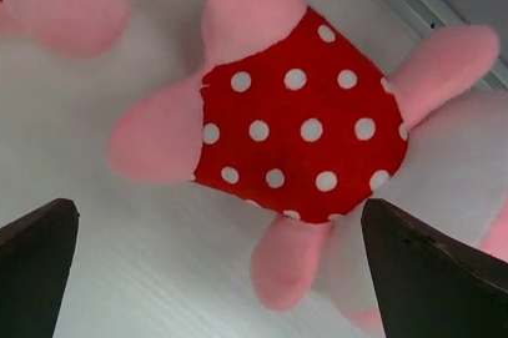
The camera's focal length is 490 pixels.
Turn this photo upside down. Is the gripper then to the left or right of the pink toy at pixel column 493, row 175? Right.
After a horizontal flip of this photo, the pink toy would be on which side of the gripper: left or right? Left.
